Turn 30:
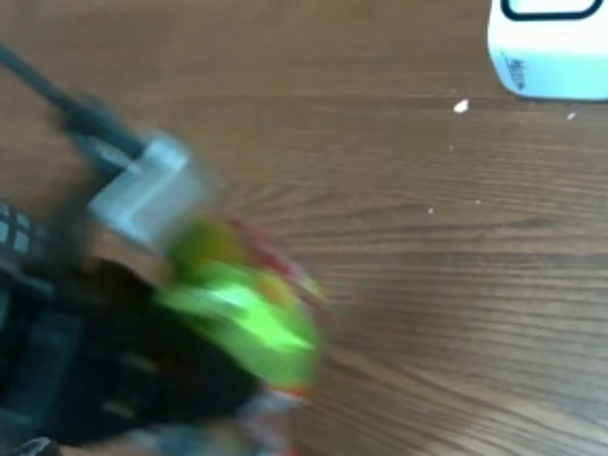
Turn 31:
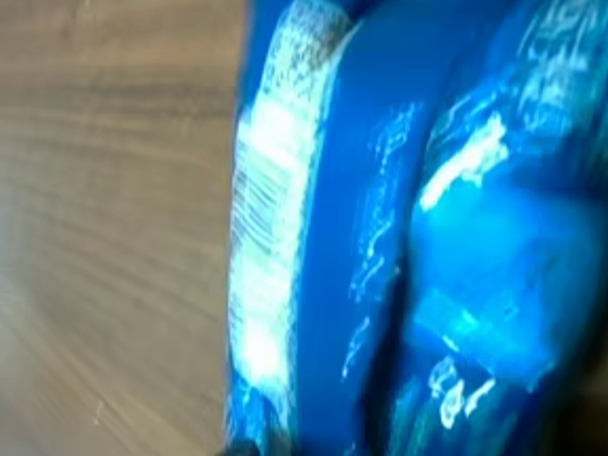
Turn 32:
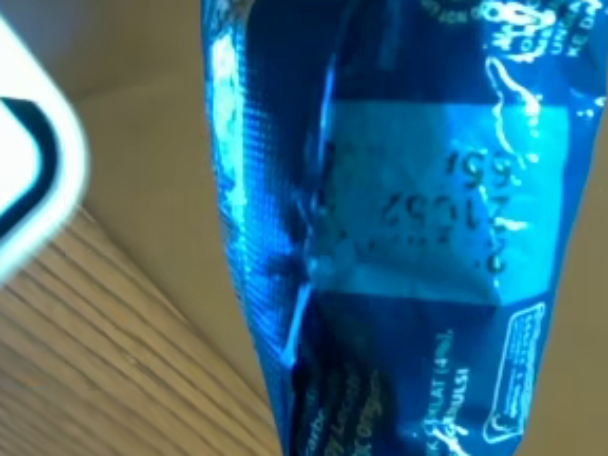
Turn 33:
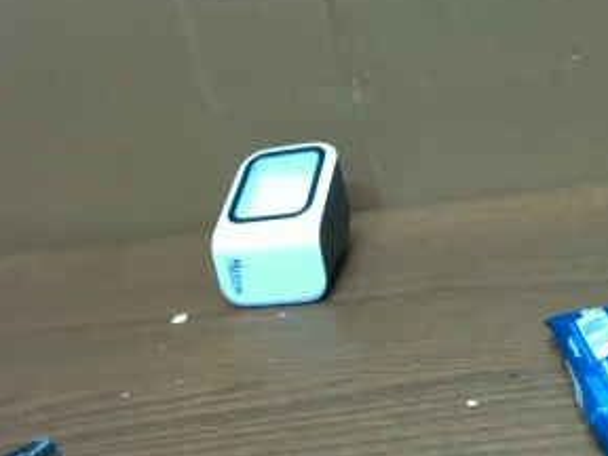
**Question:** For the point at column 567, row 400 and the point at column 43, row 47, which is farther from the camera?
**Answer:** the point at column 43, row 47

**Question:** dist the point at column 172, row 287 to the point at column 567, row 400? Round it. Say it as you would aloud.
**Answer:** thirty-seven centimetres

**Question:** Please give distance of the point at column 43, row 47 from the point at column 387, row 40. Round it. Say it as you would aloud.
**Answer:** thirty-four centimetres

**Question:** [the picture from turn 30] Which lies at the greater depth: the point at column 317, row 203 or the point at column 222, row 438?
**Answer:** the point at column 317, row 203

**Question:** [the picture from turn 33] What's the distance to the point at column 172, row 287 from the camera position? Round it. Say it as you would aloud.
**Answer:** sixty-two centimetres

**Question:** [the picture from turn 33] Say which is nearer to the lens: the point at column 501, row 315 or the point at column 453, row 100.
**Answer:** the point at column 501, row 315

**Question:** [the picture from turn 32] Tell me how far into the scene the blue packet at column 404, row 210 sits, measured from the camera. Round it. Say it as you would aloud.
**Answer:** six centimetres

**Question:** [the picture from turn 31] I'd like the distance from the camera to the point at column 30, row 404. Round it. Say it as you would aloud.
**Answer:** twenty-nine centimetres

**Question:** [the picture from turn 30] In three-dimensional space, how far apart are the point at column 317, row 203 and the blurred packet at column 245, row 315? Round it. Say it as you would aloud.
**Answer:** twenty-eight centimetres

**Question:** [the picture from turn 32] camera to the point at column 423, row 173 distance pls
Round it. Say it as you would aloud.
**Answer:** six centimetres

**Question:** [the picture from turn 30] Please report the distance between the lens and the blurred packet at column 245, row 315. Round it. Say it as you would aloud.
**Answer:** thirty-one centimetres

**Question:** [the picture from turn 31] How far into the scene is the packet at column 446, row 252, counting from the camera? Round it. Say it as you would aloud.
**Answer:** seven centimetres

